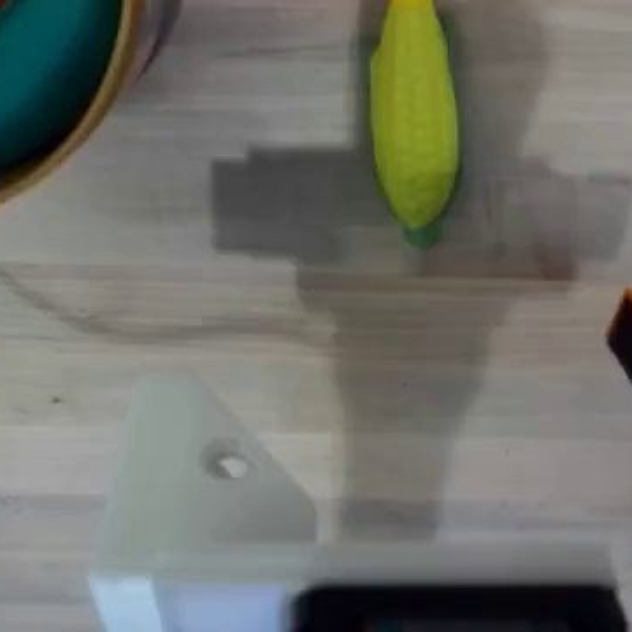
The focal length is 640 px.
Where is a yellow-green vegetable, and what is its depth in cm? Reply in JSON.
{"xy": [415, 114], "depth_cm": 23.6}
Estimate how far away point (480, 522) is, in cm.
34.6
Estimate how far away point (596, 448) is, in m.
0.331
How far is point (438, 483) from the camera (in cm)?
33.7
